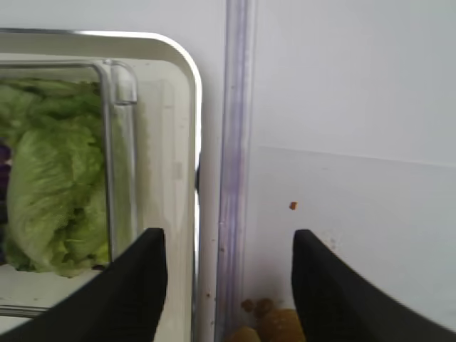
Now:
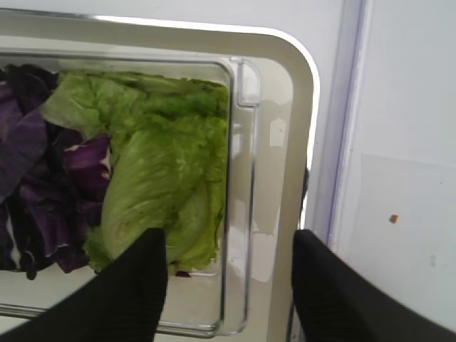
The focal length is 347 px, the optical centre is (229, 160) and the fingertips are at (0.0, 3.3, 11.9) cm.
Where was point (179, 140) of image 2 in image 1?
[71, 139]
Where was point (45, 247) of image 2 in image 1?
out of view
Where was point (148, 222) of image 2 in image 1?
[51, 217]
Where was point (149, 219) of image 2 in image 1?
[51, 215]
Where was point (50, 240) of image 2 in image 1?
out of view
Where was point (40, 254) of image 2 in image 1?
out of view
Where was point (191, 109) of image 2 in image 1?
[84, 109]
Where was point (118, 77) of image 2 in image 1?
[17, 83]
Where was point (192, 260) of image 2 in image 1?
[106, 253]
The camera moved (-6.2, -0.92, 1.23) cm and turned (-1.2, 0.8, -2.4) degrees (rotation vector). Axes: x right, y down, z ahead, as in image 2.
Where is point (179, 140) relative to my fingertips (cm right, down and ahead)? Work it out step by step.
In image 1: (71, 139)
Lens distortion: small
Without the rotation = (71, 139) rotated by (1.2, -0.8, 2.4) degrees = (66, 125)
Parallax in x = 66 - 179 = -113 px
Pixels from centre = 66 - 229 = -163 px
Depth = (focal length * move right - pixels from centre * move ahead) / parallax = (347 * (-6.2) - (-163) * 1.23) / (-113) = (-2151.4 - (-200.49)) / (-113) = -1950.91 / (-113) = 17.3 cm
Right of the camera = (x - centre x) * depth / focal length = (179 - 229) * 17.3 / 347 = -2.5 cm
Down from the camera = (y - centre y) * depth / focal length = (140 - 160) * 17.3 / 347 = -1.0 cm
From the fingertips = (right, down, depth) - fingertips = (-2.5, -1.0, 17.3) - (0.0, 3.3, 11.9) = (-2.5, -4.3, 5.4) cm
Is that point where the fingertips would close? no
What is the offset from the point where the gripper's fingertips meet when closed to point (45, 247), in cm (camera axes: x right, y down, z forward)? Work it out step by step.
In image 1: out of view, so can't triangulate
Depth by eye: about 20.7 cm
Right of the camera = (x - centre x) * depth / focal length = (45 - 229) * 20.7 / 347 = -11.0 cm
Down from the camera = (y - centre y) * depth / focal length = (247 - 160) * 20.7 / 347 = 5.2 cm
From the fingertips = (right, down, depth) - fingertips = (-11.0, 5.2, 20.7) - (0.0, 3.3, 11.9) = (-11.0, 1.9, 8.8) cm
Is that point where the fingertips would close? no
